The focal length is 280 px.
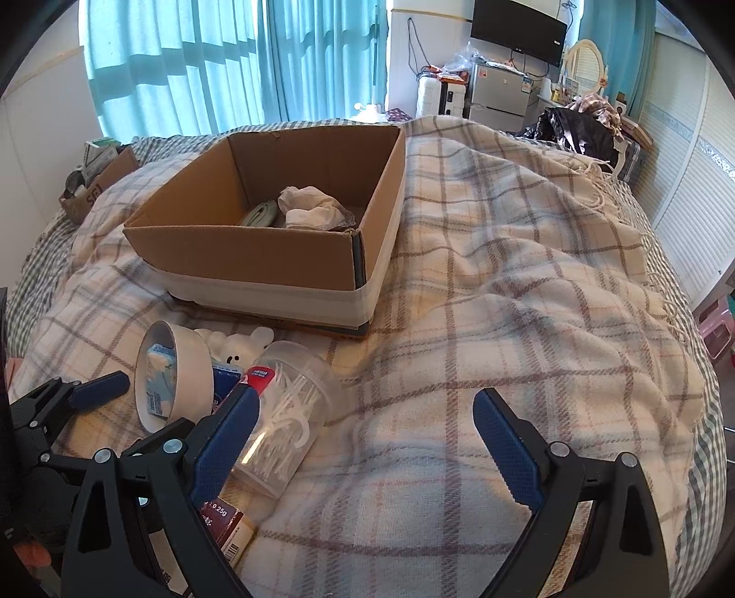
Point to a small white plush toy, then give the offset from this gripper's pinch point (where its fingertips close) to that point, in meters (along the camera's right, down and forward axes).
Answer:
(239, 347), offset (-0.095, -0.008, 0.064)

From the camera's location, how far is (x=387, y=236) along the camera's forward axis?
22.1 centimetres

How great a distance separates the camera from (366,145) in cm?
26.1

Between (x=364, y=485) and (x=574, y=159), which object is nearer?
(x=364, y=485)

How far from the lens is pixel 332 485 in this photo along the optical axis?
122 millimetres

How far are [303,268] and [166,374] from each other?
0.118 m

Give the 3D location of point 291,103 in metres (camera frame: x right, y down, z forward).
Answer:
(-0.605, -1.642, 1.776)

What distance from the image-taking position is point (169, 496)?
0.144 ft

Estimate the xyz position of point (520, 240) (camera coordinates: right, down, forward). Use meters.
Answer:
(0.148, -0.066, 0.240)

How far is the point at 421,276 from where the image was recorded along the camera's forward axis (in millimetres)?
257

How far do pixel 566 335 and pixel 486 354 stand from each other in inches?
2.11

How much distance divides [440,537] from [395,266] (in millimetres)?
233

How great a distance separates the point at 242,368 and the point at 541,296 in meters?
0.218

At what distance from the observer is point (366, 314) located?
0.201 meters

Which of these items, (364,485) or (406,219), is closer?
(364,485)

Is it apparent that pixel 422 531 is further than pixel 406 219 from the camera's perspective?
No

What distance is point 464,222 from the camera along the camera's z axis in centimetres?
29.7

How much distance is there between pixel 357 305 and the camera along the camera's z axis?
0.188 meters

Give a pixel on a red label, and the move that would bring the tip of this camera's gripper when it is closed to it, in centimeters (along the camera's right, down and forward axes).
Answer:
(259, 377), offset (-6.4, 0.3, 2.4)
